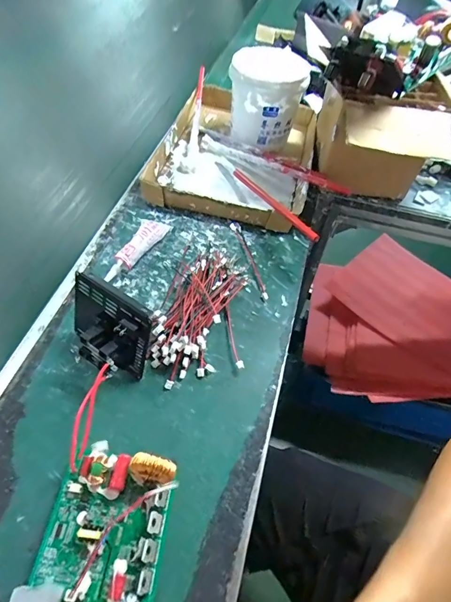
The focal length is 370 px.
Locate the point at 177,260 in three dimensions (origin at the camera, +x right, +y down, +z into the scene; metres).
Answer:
(-0.063, -0.054, 0.491)

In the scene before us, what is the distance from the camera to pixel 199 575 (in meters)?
0.305

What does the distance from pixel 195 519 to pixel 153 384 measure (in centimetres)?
13.3

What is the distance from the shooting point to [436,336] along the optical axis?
0.938 meters

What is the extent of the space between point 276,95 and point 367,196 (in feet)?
0.690

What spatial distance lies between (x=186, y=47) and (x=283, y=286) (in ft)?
2.847

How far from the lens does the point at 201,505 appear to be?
1.089 ft

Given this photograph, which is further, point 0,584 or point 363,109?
point 363,109

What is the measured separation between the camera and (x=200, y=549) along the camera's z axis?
0.315 m

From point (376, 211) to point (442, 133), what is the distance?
5.29 inches

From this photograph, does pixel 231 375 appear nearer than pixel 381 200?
Yes

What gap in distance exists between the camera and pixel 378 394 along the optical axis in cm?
85.0

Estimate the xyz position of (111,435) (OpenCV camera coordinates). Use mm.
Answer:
(-111, 131, 362)

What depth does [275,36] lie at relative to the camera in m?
0.873

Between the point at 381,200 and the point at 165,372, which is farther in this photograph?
the point at 381,200

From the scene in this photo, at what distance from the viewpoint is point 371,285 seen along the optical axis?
1.035m

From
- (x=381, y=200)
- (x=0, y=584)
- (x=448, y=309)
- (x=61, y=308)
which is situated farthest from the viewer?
(x=448, y=309)

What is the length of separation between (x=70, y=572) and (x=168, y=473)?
0.331 feet

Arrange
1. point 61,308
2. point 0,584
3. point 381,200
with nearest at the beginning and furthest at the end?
point 0,584 → point 61,308 → point 381,200

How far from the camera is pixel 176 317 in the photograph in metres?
0.413

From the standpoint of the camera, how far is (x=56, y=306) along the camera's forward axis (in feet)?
1.455

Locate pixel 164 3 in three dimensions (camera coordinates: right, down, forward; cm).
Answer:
(-18.3, -89.0, 111.6)

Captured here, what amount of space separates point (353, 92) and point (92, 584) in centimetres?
59.6
